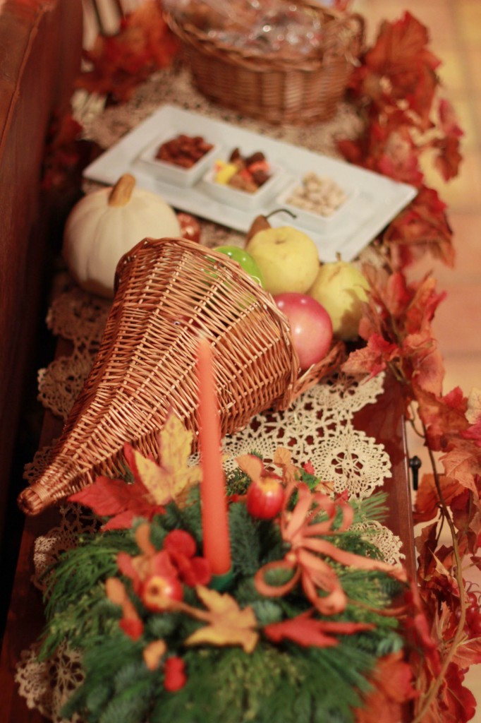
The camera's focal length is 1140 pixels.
i need the depth for the orange ribbon bow @ <317, 551>
Options: 17.5 inches | 36.3 inches
36.3 inches
Grasp planning: width of the orange ribbon bow @ <317, 551>?
Options: 2.7 inches | 4.2 inches
4.2 inches
Guess the length of the white rectangular serving tray @ <280, 154>.
Options: 3.7 inches | 14.8 inches | 7.4 inches
14.8 inches
Measured side to side, is the woven wicker basket @ <168, 363> larger than 3 inches?
Options: Yes | No
Yes
What is the distance between the camera and the white rectangular serving tray @ <280, 154>?
Options: 59.6 inches | 122.3 inches
59.6 inches
